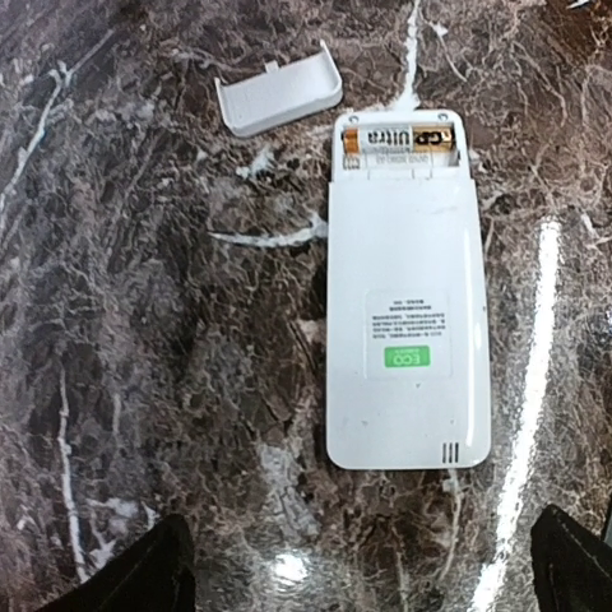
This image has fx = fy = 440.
- end-effector offset to the battery: 0.008 m to the right, 0.081 m up, 0.113 m forward.
